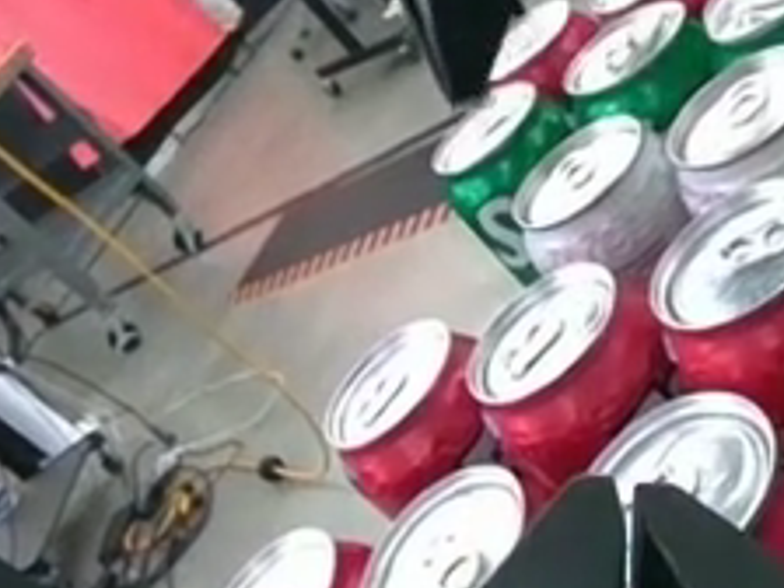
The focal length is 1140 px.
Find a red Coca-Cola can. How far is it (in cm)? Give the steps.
Location: (407, 428)
Edges: (340, 459), (464, 373)
Size in pixels = √((464 − 340)² + (459 − 373)²) = 151 px
True size ≈ 5.0 cm
Depth = focal length × true size ÷ size in pixels = 1140 × 5.0 ÷ 151 = 37.7 cm
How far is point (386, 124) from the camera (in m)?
3.91
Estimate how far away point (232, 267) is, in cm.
395.4
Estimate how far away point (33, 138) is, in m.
4.35
